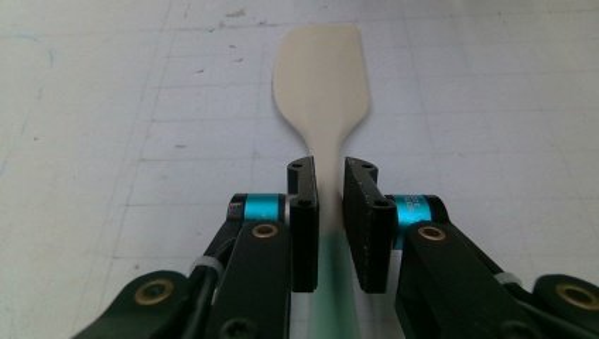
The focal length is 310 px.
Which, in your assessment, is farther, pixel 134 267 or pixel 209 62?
pixel 209 62

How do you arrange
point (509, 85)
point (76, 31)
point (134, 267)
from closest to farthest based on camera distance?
1. point (134, 267)
2. point (509, 85)
3. point (76, 31)

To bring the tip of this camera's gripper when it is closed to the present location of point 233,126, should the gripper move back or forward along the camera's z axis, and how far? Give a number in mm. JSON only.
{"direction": "forward", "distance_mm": 19}

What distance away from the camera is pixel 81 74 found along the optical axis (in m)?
0.153

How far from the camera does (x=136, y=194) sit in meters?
0.121

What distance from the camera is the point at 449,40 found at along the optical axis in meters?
0.149

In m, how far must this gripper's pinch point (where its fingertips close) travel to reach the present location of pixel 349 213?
0.025

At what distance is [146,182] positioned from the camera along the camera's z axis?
0.402ft

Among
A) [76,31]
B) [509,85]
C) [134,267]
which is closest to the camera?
[134,267]

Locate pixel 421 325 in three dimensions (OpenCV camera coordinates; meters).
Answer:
(0.026, 0.033, 0.064)

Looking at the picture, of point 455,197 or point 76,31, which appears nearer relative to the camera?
point 455,197

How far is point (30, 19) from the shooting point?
6.88 inches

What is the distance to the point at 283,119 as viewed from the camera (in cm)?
12.6

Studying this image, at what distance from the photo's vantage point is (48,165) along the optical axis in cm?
12.9

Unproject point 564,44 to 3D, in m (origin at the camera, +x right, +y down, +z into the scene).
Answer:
(0.124, -0.059, 0.143)

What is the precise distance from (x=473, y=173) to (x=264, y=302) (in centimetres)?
10.1

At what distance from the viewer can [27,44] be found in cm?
16.5

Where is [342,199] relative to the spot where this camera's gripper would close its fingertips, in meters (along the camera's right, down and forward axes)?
(0.004, 0.002, -0.013)

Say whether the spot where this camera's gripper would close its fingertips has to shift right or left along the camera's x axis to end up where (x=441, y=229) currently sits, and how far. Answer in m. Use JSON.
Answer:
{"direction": "right", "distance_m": 0.021}

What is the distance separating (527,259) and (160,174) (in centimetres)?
13.7

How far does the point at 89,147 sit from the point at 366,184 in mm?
121

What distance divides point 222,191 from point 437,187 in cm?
8.2

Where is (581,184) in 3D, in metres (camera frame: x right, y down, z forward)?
(0.104, 0.005, 0.112)

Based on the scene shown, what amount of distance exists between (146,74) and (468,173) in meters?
0.152

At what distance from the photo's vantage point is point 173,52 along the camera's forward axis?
0.511 feet

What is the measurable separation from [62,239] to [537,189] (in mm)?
177

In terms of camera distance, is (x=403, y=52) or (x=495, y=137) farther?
(x=403, y=52)
